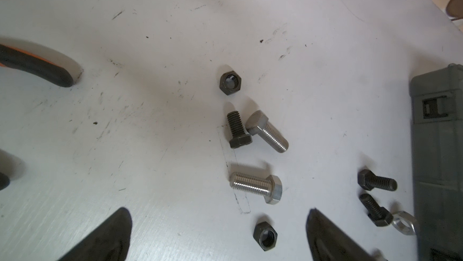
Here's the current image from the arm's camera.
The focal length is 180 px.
Is the black nut seen at (265, 234) inside 9 inches of the manipulator's finger tips? (Y/N)
Y

Are the gripper fingertips closer than 2.1 inches to the stubby black bolt seen at (242, 139)? (Y/N)
N

how far is the silver nut seen at (405, 223) off the gripper line vertically in the hand cam
5.0 inches down

How far must the end effector move forward until its tips are level with the silver nut seen at (405, 223)?
about 3.3 inches

In the approach direction, what's the distance between the fingertips and the silver screw seen at (266, 187)?
about 2.7 inches

What lateral correction lines the TCP up with the silver screw seen at (266, 187)?
1.9 inches to the right

